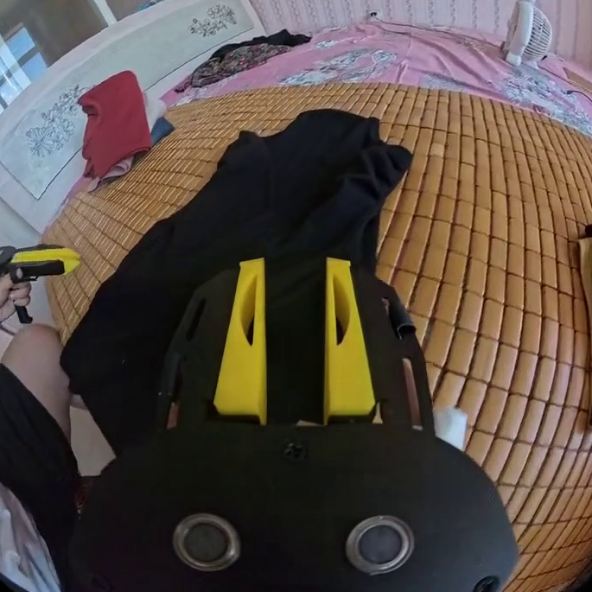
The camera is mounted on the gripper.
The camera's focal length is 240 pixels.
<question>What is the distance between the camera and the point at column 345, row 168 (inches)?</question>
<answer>11.6 inches</answer>
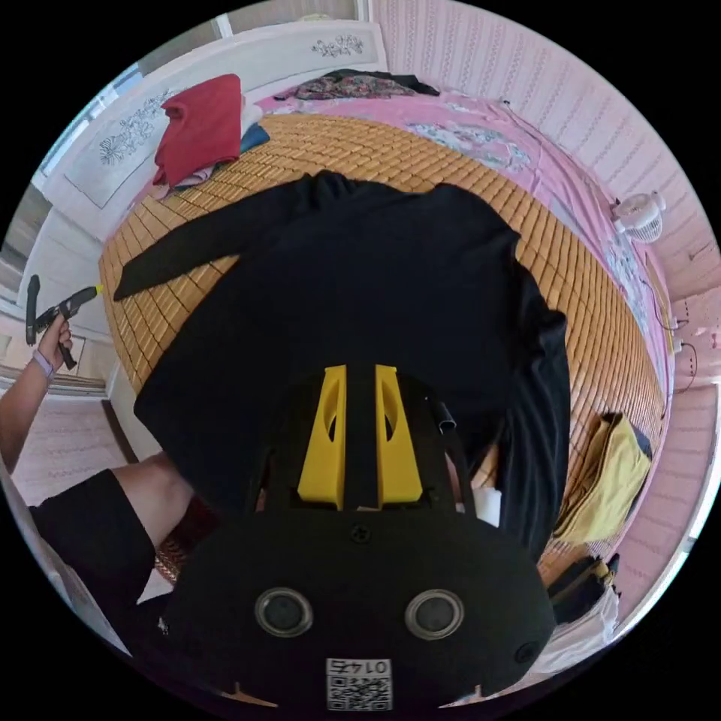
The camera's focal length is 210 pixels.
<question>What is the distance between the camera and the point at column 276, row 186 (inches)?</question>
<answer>10.5 inches</answer>
